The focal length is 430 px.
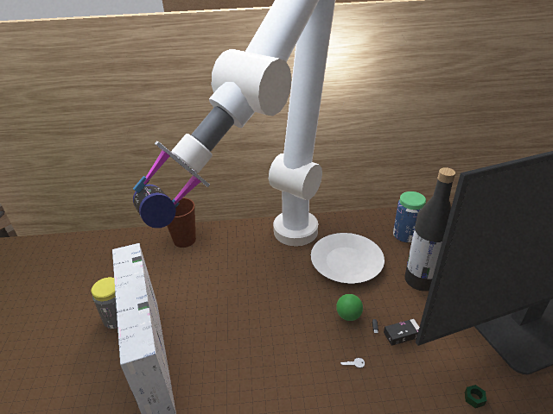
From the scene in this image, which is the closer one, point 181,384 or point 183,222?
point 181,384

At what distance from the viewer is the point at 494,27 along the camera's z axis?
3.796 ft

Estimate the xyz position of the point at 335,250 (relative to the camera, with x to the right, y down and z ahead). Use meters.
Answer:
(0.152, 0.112, 1.102)

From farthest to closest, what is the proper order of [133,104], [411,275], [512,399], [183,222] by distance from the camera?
[133,104] > [183,222] > [411,275] > [512,399]

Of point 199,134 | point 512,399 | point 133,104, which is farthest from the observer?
point 133,104

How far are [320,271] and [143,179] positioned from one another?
0.51m

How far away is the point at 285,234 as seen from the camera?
111.3 centimetres

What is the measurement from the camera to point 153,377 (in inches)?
27.11

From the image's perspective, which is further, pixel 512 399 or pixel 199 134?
pixel 512 399

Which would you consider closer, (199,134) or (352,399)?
(199,134)

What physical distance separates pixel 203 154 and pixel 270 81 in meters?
0.16

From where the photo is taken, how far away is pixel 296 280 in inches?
40.44

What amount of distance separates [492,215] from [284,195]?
538mm

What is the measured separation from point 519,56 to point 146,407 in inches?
50.60

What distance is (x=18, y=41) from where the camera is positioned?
3.529 feet

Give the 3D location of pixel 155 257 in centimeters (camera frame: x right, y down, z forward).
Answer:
(-31.4, 13.1, 110.8)

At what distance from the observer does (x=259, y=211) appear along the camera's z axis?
1460mm

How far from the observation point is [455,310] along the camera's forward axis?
2.446 feet

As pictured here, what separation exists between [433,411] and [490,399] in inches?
4.36

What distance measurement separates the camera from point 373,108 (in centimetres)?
126.8

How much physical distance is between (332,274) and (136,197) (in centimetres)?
52.7

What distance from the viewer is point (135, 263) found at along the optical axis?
2.695ft

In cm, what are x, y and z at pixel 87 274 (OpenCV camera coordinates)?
(-47.0, 16.9, 106.5)
